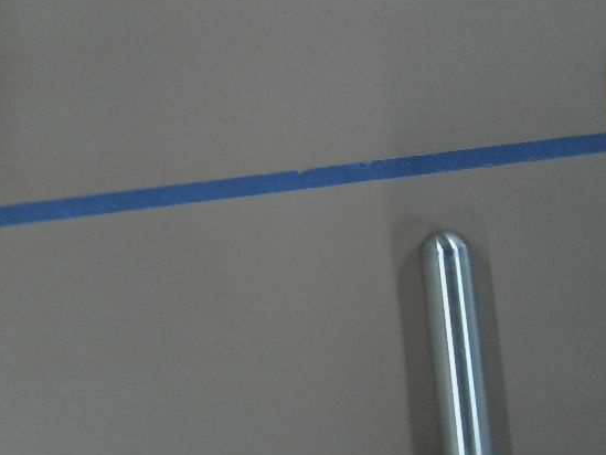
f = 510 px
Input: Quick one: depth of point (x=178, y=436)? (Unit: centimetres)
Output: 25.6cm
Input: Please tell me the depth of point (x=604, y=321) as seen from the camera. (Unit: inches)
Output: 10.4in
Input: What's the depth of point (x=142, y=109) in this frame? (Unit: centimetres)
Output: 25.2cm
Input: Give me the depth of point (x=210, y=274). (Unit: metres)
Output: 0.255m
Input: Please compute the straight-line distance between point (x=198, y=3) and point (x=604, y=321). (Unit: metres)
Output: 0.263m
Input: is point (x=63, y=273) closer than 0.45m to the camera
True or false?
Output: true
